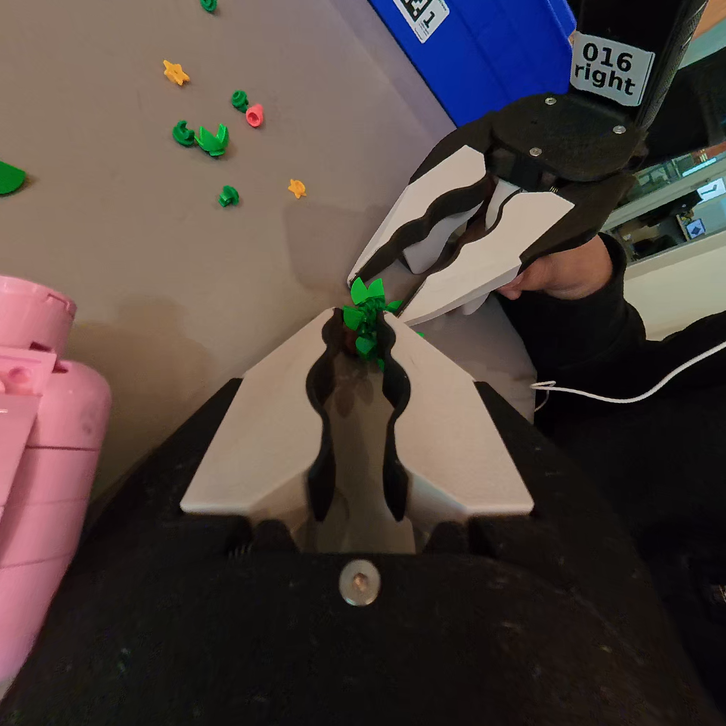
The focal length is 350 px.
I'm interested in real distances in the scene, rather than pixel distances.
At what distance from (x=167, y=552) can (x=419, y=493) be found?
0.148 ft

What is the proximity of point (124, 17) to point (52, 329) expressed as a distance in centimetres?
15.6

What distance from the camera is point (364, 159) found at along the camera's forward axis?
0.219 meters

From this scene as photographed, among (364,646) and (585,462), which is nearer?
(364,646)

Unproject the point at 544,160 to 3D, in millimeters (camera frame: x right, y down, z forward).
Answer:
(90, -101, 167)

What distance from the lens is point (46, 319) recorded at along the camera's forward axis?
2.53 inches

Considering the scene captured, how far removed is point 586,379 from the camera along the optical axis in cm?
31.4

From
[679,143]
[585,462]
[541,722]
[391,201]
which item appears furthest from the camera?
[679,143]

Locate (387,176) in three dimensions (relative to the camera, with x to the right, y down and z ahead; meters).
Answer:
(0.017, -0.129, 0.232)

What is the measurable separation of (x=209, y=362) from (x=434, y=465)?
90 mm

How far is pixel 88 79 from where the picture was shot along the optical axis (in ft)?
0.395

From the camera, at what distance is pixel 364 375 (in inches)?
6.78

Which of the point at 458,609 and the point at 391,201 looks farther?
the point at 391,201

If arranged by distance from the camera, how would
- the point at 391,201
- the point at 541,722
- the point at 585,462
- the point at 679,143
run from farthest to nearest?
1. the point at 679,143
2. the point at 585,462
3. the point at 391,201
4. the point at 541,722

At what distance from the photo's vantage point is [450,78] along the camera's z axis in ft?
0.991

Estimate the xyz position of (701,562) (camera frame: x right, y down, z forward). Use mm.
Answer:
(177, 104, 186)

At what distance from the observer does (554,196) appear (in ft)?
0.530

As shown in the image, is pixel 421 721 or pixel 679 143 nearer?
pixel 421 721

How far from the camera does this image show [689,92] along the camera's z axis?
1.108 meters

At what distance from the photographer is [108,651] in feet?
0.151

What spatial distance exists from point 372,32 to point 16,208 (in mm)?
304

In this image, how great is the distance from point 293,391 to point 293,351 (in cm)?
1.9

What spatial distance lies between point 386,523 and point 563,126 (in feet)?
0.709
